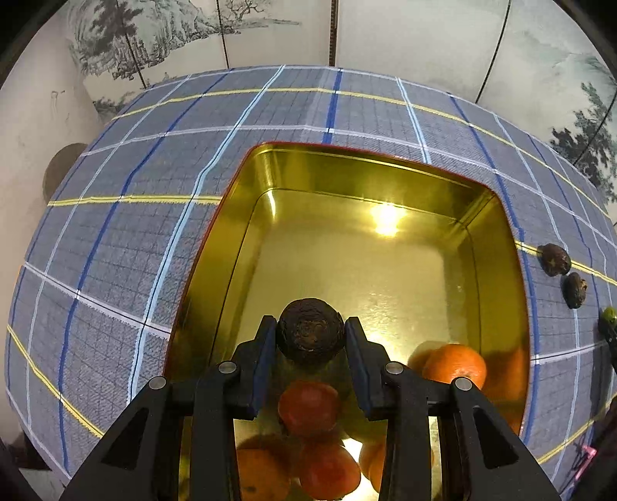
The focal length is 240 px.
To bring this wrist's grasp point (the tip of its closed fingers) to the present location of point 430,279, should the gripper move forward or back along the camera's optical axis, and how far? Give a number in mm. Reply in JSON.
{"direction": "forward", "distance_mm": 19}

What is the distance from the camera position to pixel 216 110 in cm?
24.9

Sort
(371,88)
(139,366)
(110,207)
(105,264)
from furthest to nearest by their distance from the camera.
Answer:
1. (371,88)
2. (110,207)
3. (105,264)
4. (139,366)

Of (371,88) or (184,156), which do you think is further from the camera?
(371,88)

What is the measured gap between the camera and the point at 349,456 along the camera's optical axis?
87 mm

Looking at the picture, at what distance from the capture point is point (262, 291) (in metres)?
0.146

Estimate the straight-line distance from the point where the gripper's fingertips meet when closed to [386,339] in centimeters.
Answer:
4.9

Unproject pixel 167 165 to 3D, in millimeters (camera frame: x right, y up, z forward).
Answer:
(-149, 100, 203)

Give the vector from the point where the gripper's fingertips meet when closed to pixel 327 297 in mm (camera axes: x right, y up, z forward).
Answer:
(11, 12, 14)

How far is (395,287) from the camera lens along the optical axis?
14.7 cm

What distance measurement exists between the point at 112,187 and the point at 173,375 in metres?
0.245

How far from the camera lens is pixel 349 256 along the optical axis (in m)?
0.156

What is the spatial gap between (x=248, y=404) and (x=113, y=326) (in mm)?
149

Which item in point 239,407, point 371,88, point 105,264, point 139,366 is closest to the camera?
point 239,407

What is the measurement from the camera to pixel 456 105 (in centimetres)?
28.2

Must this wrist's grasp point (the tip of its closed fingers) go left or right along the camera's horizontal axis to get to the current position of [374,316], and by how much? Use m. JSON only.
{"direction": "right", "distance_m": 0.041}

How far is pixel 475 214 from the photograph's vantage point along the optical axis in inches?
5.79

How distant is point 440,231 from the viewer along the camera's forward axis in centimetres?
16.6

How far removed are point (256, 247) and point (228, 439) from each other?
12.5 cm

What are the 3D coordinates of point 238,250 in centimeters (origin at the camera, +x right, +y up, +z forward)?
(-4.6, 0.7, 15.1)

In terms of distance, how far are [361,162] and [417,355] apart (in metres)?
0.128

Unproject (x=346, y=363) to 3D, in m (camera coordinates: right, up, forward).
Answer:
(0.022, -0.060, 0.127)

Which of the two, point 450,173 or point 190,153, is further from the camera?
point 190,153

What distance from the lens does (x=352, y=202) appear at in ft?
0.567

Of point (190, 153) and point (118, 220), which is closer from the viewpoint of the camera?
point (118, 220)

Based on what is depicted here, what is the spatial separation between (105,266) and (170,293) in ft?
0.280

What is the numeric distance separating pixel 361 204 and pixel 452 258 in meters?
0.082
